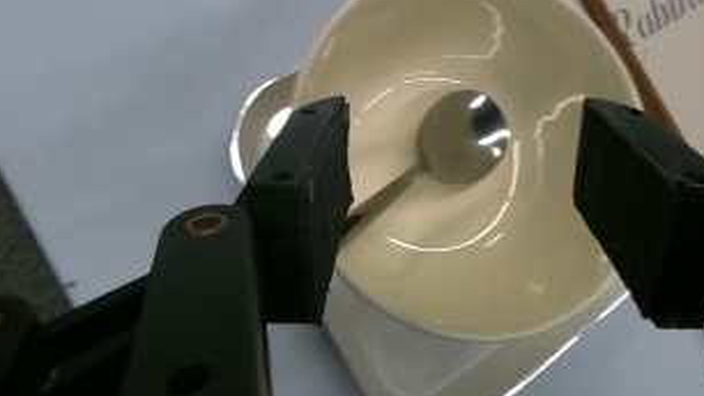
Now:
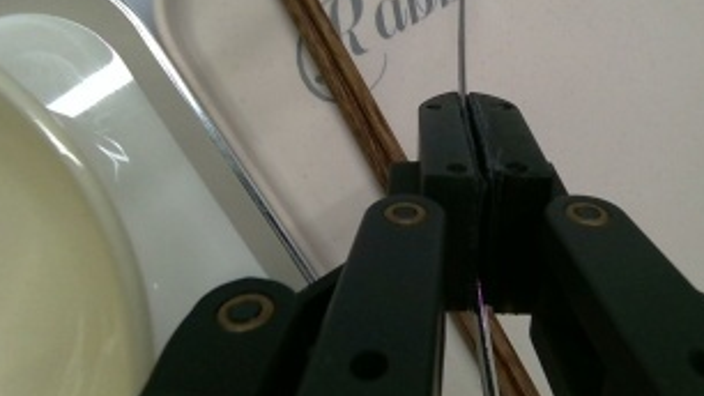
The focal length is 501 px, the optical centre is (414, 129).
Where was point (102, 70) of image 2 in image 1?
hidden
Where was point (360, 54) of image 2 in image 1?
[632, 46]
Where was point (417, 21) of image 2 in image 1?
[661, 28]
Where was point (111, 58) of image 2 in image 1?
hidden
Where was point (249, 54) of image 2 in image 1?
hidden
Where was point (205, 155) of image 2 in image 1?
hidden
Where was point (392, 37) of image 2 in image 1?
[647, 37]
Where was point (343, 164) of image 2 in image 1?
hidden
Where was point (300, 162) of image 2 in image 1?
hidden
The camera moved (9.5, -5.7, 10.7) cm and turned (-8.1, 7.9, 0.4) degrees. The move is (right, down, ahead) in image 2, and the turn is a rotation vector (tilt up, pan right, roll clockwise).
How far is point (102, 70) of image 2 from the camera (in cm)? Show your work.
Match in image 1: hidden, so can't triangulate
Estimated depth ≈ 13.3 cm
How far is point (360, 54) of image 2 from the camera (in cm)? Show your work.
Match in image 1: (632, 46)
Lens distortion: small
With the camera's turn undone = (632, 46) rotated by (8.1, -7.9, -0.4) degrees = (559, -24)
Disparity in x = 559 − 360 = 199 px
Pixels from centre = 559 − 414 = 145 px
Depth = (focal length × move right − pixels from centre × move ahead) / disparity = (501 × 9.5 − 145 × 10.7) / 199 = (4759.5 − 1551.5) / 199 = 3208 / 199 = 16.1 cm
